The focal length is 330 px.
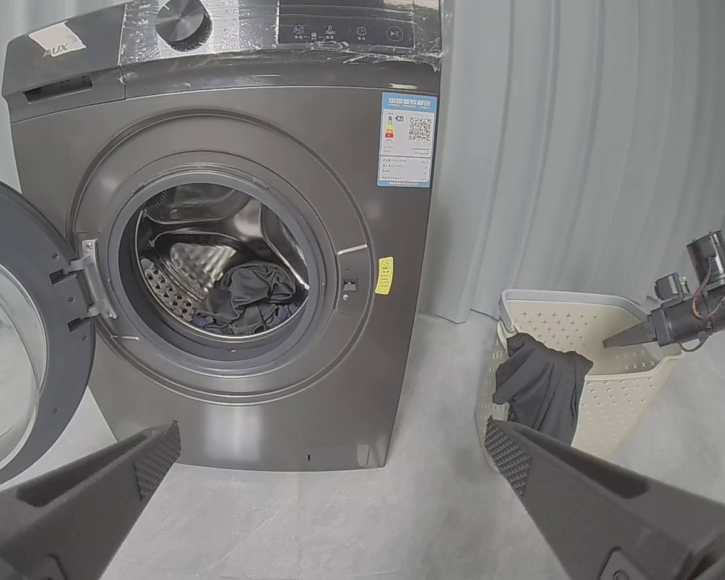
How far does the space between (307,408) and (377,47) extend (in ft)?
1.771

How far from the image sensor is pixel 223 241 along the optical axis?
2.246 feet

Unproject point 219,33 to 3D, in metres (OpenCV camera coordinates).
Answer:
(-0.149, -0.276, 0.266)

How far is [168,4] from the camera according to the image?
0.235 m

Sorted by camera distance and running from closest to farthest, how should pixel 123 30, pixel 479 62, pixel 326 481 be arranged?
pixel 123 30, pixel 326 481, pixel 479 62

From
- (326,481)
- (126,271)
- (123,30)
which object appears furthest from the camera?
(326,481)

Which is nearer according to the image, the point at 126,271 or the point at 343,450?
the point at 126,271

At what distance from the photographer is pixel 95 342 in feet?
1.341

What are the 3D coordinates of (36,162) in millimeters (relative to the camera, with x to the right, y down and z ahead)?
(-446, -169, 293)

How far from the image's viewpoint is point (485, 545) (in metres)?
0.528

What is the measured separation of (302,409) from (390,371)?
16.7cm

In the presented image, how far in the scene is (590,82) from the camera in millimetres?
848

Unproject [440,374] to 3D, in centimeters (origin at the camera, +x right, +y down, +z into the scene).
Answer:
(23.6, 25.5, 97.2)

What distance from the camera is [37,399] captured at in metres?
0.318

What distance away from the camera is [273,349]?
0.487 metres

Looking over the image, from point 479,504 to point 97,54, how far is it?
98.6 centimetres

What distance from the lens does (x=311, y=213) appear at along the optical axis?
0.397 meters

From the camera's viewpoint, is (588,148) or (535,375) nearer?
(535,375)

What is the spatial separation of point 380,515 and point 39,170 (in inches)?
32.81

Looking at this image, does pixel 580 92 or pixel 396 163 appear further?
pixel 580 92

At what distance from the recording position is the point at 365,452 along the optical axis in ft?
2.067

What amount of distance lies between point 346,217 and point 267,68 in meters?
0.200

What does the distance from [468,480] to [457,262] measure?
688mm
